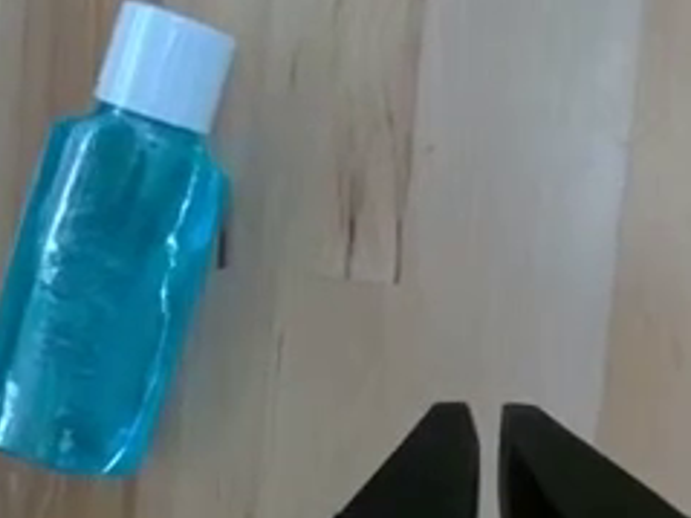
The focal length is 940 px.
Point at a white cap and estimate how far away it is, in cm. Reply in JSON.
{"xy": [169, 50], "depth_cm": 17.3}
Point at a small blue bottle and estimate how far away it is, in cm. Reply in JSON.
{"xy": [122, 209], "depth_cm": 17.7}
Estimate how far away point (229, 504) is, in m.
0.20
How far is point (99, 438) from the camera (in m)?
0.18
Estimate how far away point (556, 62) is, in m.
0.19
